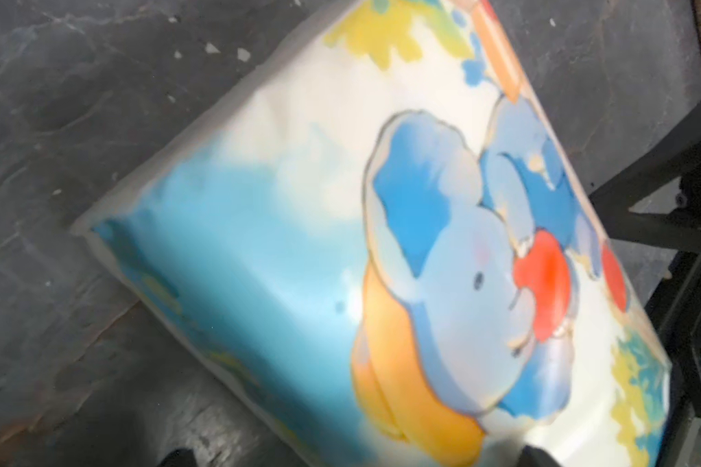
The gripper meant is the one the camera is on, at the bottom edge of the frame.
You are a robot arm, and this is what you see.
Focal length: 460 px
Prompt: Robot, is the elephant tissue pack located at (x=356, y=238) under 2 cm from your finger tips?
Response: no

